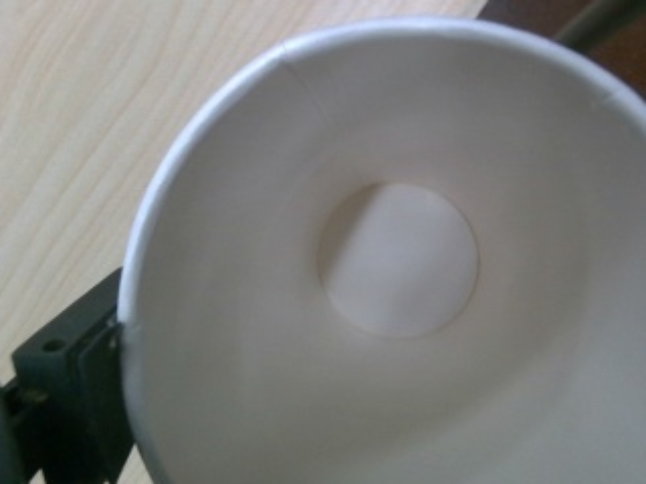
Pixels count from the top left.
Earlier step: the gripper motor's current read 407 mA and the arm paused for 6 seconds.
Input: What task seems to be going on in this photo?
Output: A gripper seems to be grasping or holding a white cup by its rim.
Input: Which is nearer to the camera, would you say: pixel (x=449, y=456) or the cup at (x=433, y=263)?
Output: pixel (x=449, y=456)
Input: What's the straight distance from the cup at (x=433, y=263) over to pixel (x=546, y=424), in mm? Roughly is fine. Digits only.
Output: 84
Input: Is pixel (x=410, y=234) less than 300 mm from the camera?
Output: Yes.
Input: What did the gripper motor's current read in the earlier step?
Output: 407 mA
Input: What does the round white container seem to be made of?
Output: Paper or thin cardboard
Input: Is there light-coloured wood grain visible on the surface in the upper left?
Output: Yes, there is.
